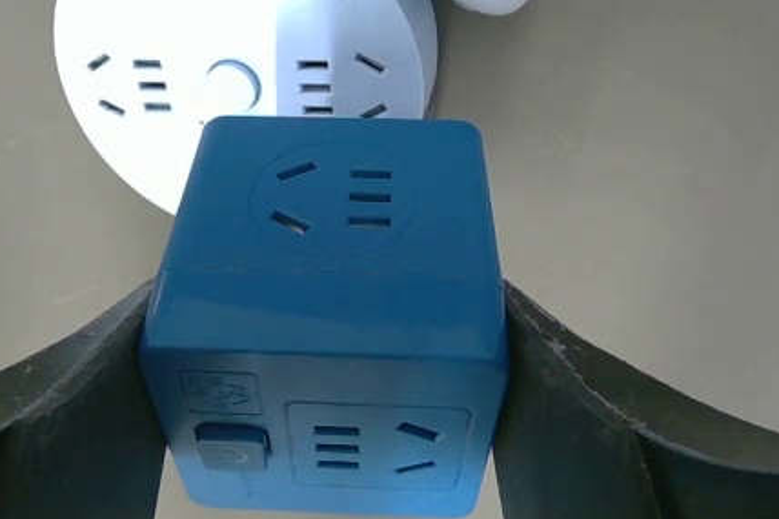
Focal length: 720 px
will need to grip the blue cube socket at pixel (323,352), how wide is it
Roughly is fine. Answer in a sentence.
From the image, the width of the blue cube socket at pixel (323,352) is estimated at 2 inches.

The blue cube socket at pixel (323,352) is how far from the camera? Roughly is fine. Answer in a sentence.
In camera coordinates, the blue cube socket at pixel (323,352) has a depth of 4 inches.

